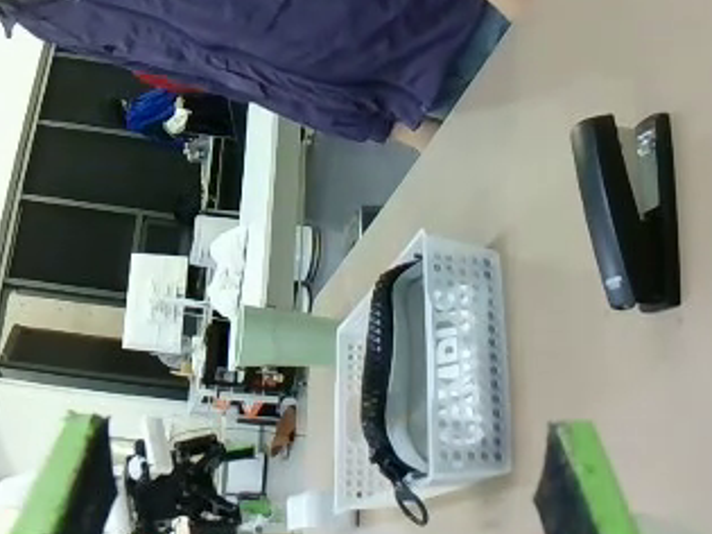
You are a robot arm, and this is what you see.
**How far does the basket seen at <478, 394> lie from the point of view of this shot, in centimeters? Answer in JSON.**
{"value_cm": 67.0}

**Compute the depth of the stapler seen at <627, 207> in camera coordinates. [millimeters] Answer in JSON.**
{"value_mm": 462}

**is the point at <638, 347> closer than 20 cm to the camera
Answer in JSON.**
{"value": false}

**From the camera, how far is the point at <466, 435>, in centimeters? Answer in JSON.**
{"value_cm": 65.6}

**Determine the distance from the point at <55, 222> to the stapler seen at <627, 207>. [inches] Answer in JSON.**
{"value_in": 192.6}

